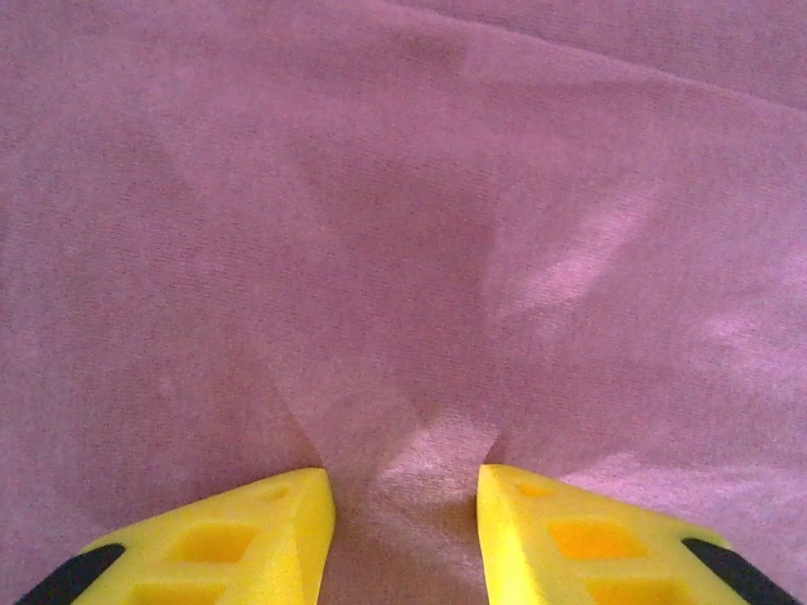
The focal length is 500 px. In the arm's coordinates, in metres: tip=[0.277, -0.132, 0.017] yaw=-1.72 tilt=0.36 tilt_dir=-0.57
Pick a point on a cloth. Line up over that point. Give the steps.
Cloth: pixel (399, 246)
Where the gripper would land: (400, 490)
Gap right in the picture ≈ 0.000 m
Gap up in the picture ≈ 0.046 m
Picture right, in the arm's axes = (cos(yaw), sin(yaw)) = (cos(-1.72), sin(-1.72)) = (-0.149, -0.989)
Picture up, in the arm's axes = (-sin(yaw), cos(yaw)) = (0.989, -0.149)
Move = gap right × picture right + gap up × picture up = 0.000 × (-0.149, -0.989) + 0.046 × (0.989, -0.149) = (0.045, -0.007) m
New position = tip + move = (0.277, -0.132) + (0.045, -0.007) = (0.322, -0.139) m
Length of the move = √(0.045² + (-0.007)²) = 0.046 m
Lined up already (within 0.02 m)? 0.046 ≥ 0.02, so no
